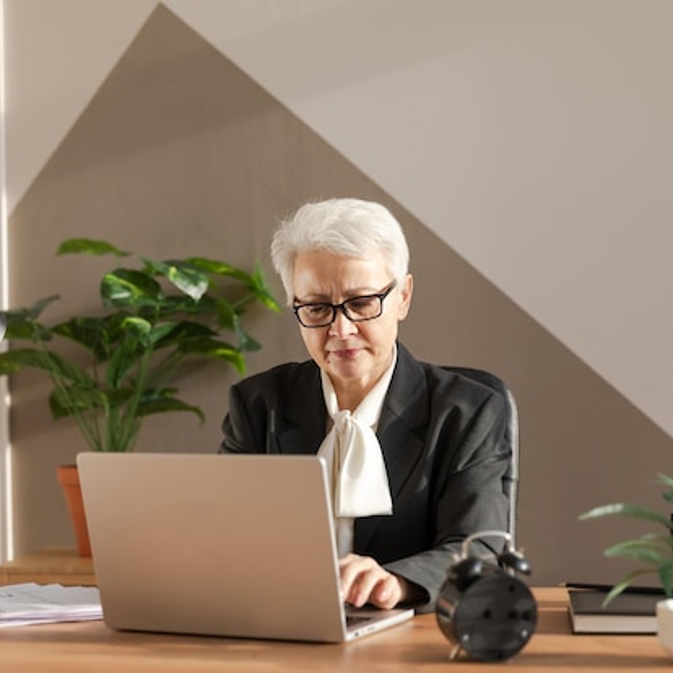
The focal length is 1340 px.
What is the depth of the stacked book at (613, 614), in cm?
174.4
